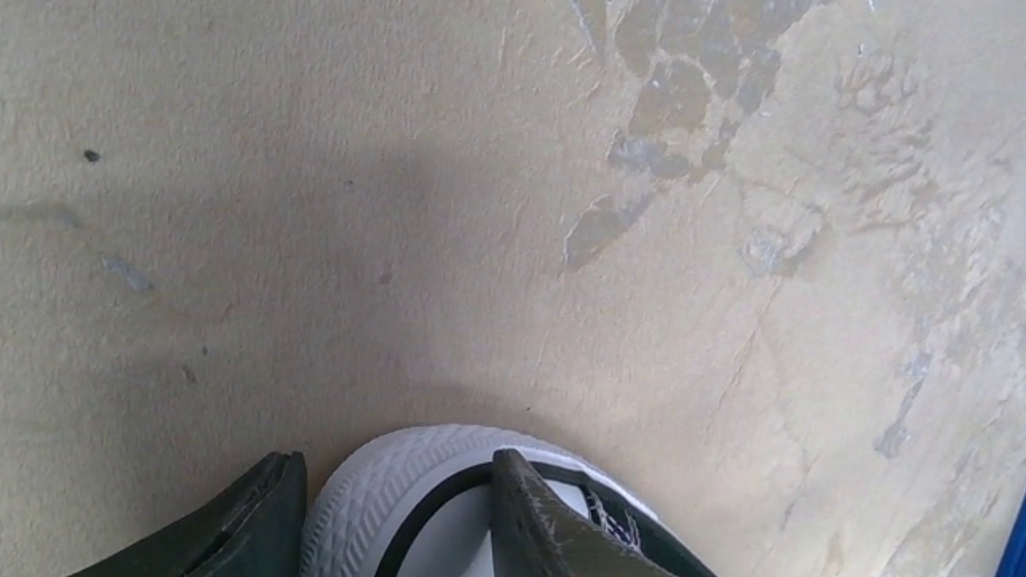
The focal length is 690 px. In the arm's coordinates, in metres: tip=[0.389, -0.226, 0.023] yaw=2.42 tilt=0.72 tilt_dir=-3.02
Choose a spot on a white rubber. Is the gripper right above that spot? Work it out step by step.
White rubber: at (349, 553)
Going straight down, the gripper lands at: (394, 466)
Gap right in the picture ≈ -0.014 m
Gap up in the picture ≈ -0.011 m
Picture right, in the arm's axes = (cos(yaw), sin(yaw)) = (cos(2.42), sin(2.42)) = (-0.751, 0.661)
Picture up, in the arm's axes = (-sin(yaw), cos(yaw)) = (-0.661, -0.751)
Move = gap right · picture right + gap up · picture up = -0.014 · (-0.751, 0.661) + (-0.011) · (-0.661, -0.751) = (0.018, -0.001) m
Target = tip + move = (0.389, -0.226) + (0.018, -0.001) = (0.407, -0.227) m
Distance to move = √(0.018² + (-0.001)²) = 0.018 m
Lined up (within 0.02 m)? 0.018 < 0.02, so yes
